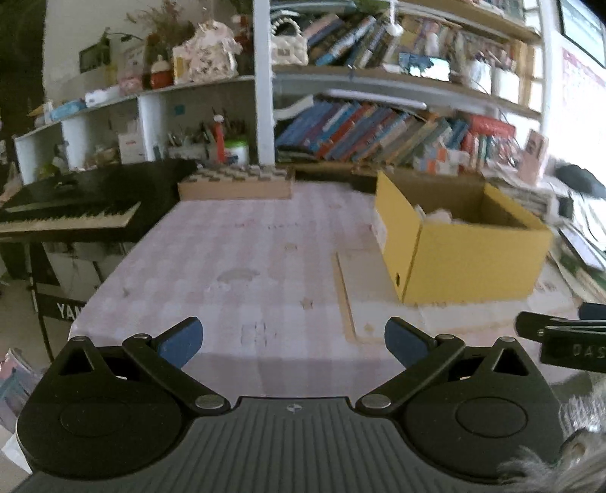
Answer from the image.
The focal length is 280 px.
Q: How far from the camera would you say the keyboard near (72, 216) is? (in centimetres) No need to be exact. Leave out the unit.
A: 60
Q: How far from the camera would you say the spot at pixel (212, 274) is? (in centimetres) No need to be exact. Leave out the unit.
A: 41
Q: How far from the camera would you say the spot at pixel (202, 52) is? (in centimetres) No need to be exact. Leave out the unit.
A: 59
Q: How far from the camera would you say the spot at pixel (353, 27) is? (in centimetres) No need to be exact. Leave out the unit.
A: 59
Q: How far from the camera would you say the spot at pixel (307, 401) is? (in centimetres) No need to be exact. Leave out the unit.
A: 6
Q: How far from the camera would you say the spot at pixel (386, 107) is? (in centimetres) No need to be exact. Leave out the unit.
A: 74
